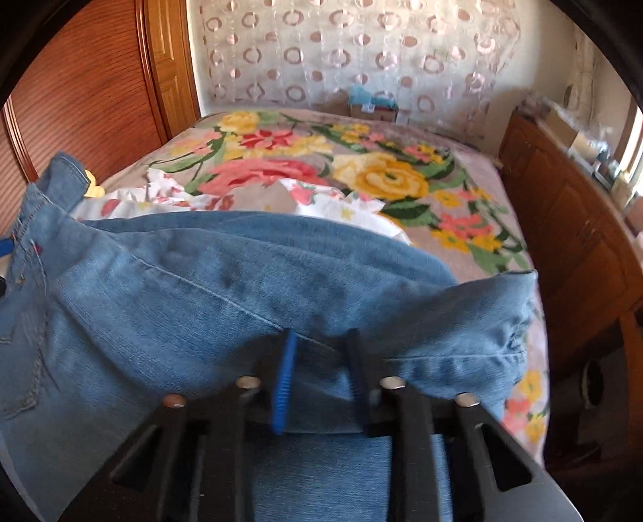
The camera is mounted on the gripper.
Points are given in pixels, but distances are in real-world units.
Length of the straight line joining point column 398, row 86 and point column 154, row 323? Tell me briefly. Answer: Roughly 1816 millimetres in a straight line.
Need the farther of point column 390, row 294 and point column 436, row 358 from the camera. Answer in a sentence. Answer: Point column 390, row 294 is the farther one.
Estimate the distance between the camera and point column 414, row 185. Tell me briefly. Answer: 706 millimetres, roughly.
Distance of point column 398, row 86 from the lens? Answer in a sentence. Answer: Its depth is about 1250 millimetres.
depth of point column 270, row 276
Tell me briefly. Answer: Maybe 138 millimetres.
